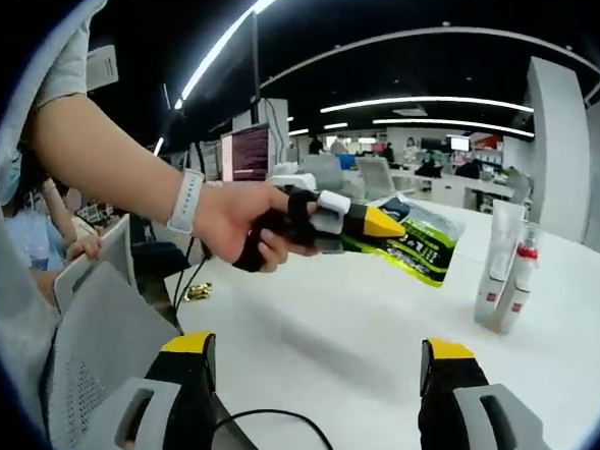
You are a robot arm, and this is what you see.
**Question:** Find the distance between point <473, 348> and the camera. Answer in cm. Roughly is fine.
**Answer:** 19 cm.

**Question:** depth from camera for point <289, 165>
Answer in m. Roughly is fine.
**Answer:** 0.29 m.

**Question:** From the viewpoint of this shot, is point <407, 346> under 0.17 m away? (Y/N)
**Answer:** N.

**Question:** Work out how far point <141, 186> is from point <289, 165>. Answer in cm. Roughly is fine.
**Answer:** 19 cm.

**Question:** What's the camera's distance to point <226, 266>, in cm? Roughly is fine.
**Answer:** 50 cm.

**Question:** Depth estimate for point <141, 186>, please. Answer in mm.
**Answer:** 162 mm.

